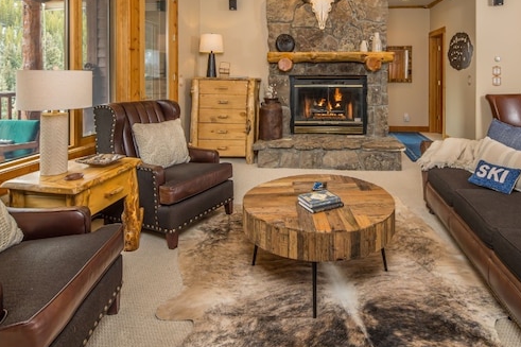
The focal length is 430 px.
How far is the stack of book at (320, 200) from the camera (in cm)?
241.6
